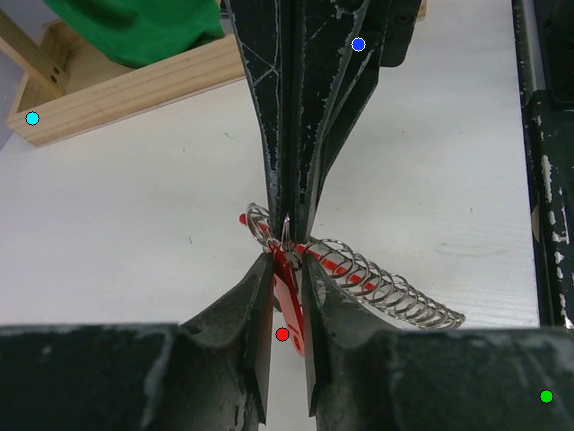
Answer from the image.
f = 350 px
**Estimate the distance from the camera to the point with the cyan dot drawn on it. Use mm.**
464 millimetres.

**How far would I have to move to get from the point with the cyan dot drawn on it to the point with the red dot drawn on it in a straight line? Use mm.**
447 millimetres.

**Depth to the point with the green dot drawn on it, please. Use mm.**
30 millimetres.

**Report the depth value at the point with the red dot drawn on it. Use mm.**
287 millimetres.

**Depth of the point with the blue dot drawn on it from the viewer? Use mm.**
121 millimetres.

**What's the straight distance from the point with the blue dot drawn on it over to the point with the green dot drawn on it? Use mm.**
118 millimetres.

